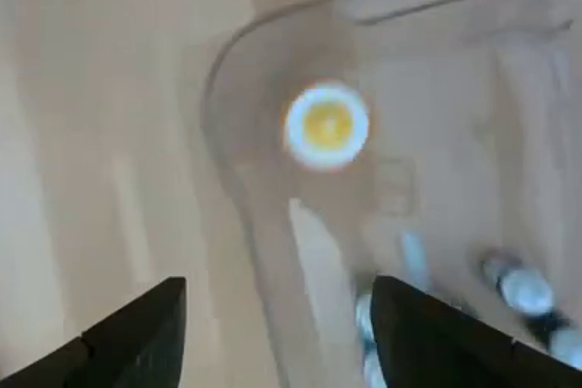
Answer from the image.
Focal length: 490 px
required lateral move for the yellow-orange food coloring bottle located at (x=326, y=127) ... right
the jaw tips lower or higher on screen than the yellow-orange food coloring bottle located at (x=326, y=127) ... lower
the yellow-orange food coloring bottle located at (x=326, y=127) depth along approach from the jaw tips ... 5.4 cm
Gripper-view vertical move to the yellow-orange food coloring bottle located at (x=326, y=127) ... up
